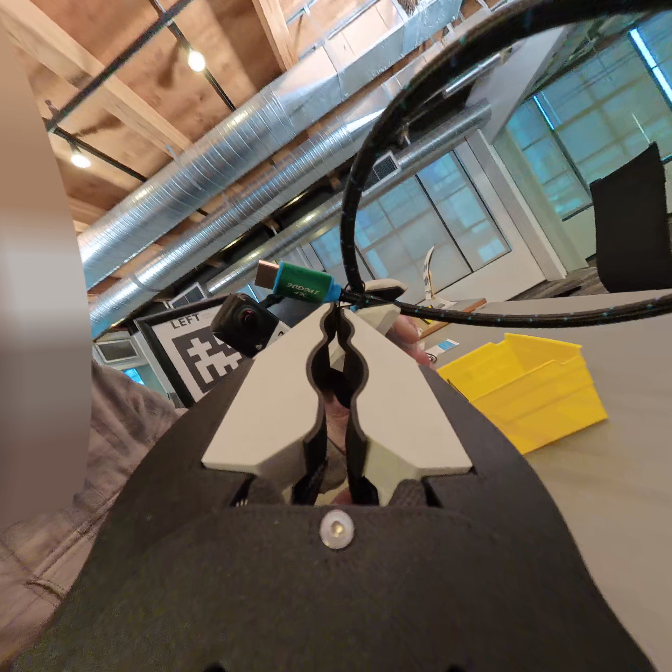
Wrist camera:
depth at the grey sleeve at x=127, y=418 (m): 0.32
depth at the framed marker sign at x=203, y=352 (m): 0.71
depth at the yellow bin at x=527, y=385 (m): 0.37
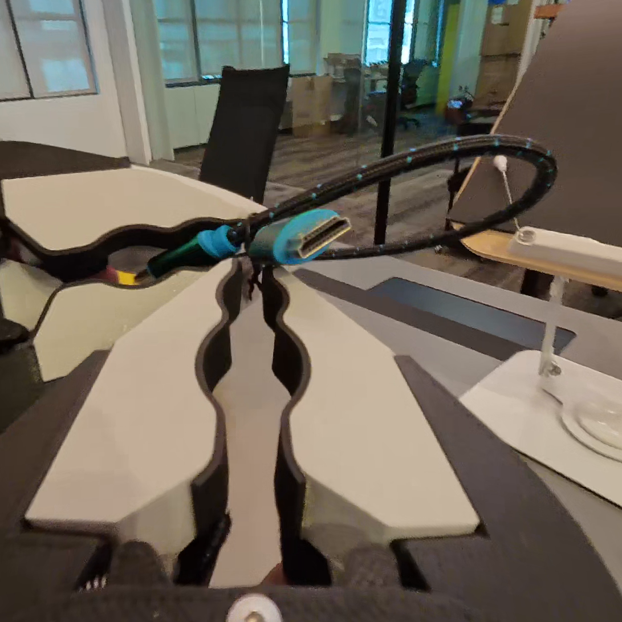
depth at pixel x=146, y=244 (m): 0.16
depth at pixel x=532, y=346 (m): 0.57
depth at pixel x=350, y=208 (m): 3.47
